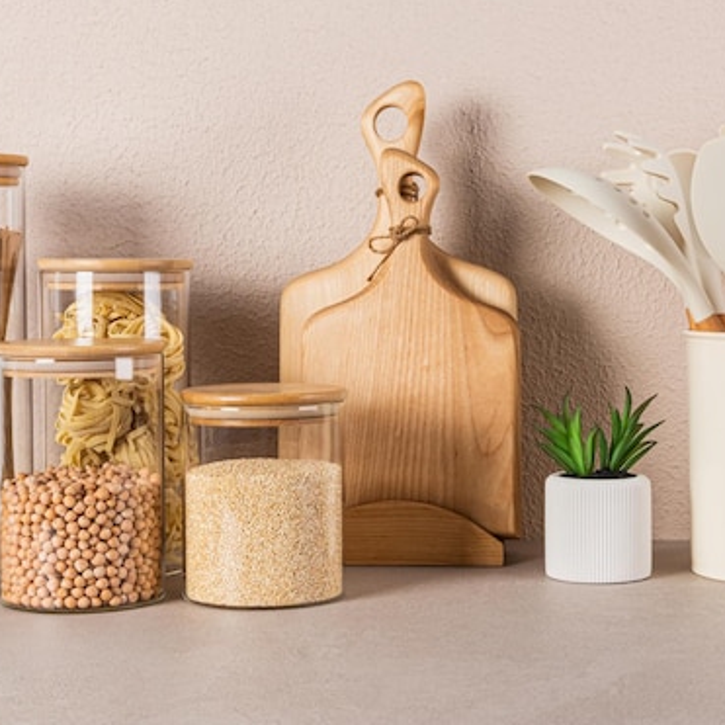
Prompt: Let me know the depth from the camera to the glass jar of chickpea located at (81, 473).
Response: 138.5 cm

